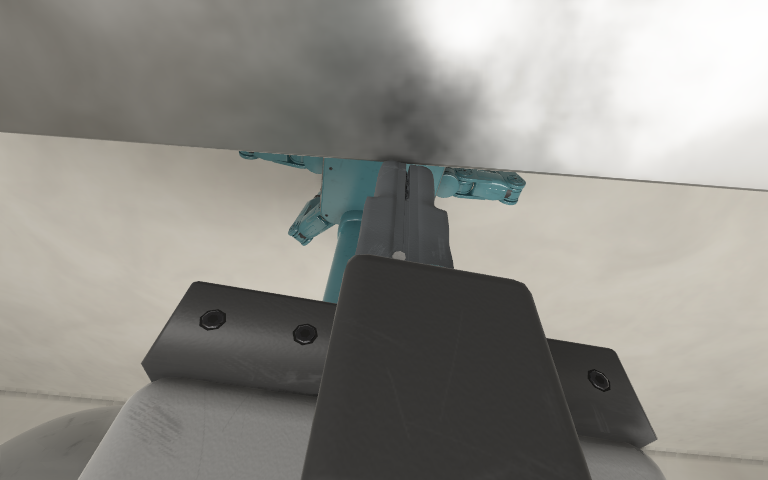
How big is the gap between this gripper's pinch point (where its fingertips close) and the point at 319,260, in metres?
1.278

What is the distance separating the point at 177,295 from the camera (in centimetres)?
161.8

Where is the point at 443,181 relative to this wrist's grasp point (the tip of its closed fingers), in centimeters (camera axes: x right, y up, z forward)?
(13.5, 11.8, 68.4)

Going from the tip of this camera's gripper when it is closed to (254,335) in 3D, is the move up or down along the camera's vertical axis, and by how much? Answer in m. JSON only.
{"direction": "down", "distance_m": 0.040}

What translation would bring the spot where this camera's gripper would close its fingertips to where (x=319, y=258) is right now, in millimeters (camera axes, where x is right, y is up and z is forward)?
(-265, -96, 1238)

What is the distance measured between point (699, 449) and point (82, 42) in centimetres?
346.2

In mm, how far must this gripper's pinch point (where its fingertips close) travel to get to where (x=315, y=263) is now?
1296

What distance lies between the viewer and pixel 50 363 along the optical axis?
2.160 meters

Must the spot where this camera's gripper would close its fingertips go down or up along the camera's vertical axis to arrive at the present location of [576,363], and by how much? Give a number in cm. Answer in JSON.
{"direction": "down", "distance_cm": 4.9}

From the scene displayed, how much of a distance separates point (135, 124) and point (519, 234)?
49.13 inches

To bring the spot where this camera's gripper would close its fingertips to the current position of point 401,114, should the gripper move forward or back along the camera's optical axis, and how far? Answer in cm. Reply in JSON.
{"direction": "back", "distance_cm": 2.3}

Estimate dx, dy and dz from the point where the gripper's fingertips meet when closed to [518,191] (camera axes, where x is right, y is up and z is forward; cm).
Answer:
(32.3, 9.7, 70.4)

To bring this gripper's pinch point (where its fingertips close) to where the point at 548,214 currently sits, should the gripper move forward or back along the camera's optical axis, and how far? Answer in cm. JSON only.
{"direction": "forward", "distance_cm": 102.5}

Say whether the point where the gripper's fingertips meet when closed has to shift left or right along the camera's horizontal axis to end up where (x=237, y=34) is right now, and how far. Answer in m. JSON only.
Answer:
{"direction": "left", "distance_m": 0.058}

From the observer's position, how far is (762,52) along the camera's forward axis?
11.3 centimetres

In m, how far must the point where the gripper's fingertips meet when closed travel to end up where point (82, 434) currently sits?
0.230

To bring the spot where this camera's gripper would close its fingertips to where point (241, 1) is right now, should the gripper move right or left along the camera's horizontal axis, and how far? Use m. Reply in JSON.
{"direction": "left", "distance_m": 0.054}

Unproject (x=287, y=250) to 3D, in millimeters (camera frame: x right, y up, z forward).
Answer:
(-381, -41, 1377)

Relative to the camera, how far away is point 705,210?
1.129 metres

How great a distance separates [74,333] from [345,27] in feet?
8.261
